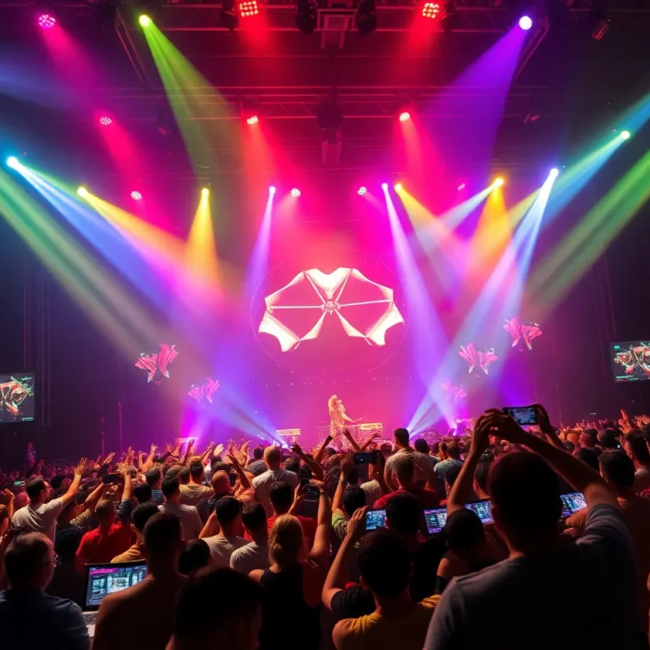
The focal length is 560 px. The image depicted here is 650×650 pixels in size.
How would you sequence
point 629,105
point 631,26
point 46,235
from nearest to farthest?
point 631,26 < point 629,105 < point 46,235

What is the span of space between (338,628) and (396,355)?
57.5ft

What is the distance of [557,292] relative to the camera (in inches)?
721

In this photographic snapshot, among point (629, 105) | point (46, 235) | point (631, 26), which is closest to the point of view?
point (631, 26)

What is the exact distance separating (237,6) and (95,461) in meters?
11.7

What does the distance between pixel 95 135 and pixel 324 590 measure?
13.3 metres

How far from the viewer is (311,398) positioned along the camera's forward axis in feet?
62.6

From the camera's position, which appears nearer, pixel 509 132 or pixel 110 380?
pixel 509 132

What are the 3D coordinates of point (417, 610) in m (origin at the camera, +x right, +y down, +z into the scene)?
(0.32, 0.99, 1.93)

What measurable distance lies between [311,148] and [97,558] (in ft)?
39.3

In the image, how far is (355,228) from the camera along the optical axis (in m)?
18.6

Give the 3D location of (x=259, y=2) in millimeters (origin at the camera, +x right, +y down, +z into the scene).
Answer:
(-1078, -5285, 9125)

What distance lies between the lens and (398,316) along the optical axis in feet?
59.8

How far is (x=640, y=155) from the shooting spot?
16047mm

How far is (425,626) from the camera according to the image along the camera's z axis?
1.90 metres

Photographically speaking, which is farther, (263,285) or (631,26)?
(263,285)

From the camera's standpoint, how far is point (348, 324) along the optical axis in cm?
1823

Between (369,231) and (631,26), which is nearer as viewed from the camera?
(631,26)

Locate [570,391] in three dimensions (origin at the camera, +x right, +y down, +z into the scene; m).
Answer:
(7.94, 2.16, 17.95)

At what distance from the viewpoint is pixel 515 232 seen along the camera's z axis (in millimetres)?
18094

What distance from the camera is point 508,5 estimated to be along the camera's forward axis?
9.66 m

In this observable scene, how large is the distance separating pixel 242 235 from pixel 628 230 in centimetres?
1203

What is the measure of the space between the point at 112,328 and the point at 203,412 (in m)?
3.91
